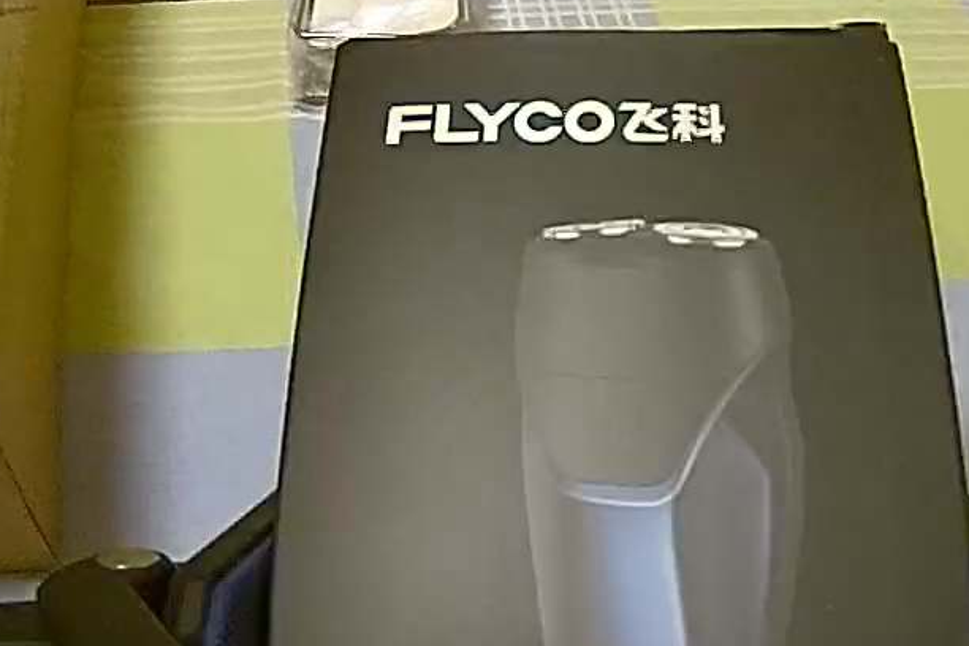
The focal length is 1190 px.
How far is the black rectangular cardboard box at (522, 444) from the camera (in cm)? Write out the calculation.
Real size ≈ 7.2 cm
Edges: (285, 444), (958, 444)
Size in pixels = 958 − 285 = 673 px
Depth = focal length × real size / size in pixels = 1190 × 7.2 / 673 = 12.7 cm
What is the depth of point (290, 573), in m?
0.113
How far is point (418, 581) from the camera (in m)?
0.114
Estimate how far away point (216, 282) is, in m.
0.347
